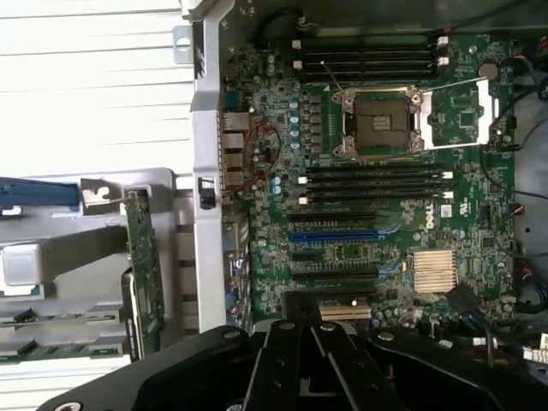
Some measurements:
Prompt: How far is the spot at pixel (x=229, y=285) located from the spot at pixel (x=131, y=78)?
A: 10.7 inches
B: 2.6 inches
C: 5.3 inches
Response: A: 10.7 inches

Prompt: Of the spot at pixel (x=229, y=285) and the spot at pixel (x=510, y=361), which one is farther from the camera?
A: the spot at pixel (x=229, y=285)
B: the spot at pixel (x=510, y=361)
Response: B: the spot at pixel (x=510, y=361)

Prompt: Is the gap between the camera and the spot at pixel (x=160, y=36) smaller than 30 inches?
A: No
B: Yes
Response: B: Yes

